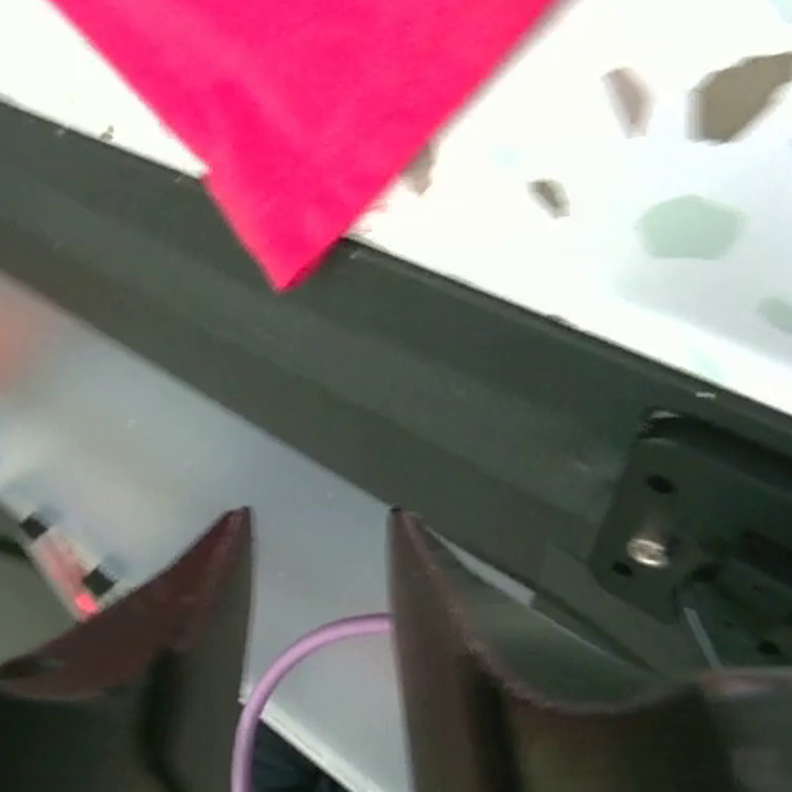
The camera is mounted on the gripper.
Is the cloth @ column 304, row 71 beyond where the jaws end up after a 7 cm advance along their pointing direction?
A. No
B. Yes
B. Yes
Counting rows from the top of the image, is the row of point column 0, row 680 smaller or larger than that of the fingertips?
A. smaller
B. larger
B. larger
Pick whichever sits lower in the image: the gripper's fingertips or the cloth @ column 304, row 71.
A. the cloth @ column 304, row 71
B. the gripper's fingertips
B. the gripper's fingertips
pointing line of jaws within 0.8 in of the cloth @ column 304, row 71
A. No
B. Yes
A. No
